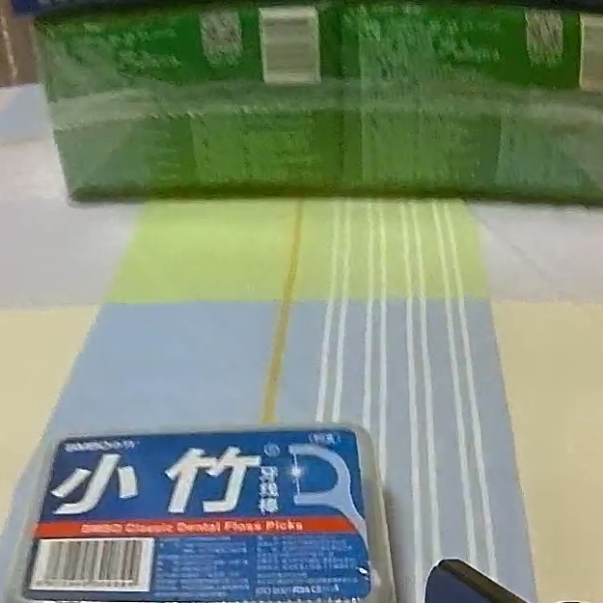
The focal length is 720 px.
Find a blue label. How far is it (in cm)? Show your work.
Pixel: (262, 512)
Edges: (37, 520), (364, 514)
Size in pixels = sqrt((364 - 37)^2 + (520 - 514)^2) = 327 px
Real size: about 7.4 cm
Depth = focal length * real size / size in pixels = 720 * 7.4 / 327 = 16.3 cm
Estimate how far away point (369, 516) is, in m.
0.153
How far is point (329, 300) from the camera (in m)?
0.260
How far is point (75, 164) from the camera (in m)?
0.319
